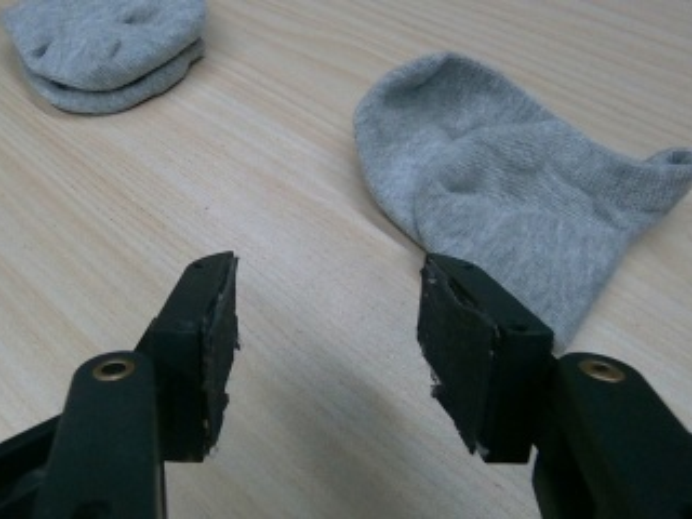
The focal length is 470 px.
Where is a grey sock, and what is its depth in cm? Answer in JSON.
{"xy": [507, 193], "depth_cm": 14.7}
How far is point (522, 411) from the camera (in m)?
0.069
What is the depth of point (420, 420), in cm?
12.2
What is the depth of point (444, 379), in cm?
8.5
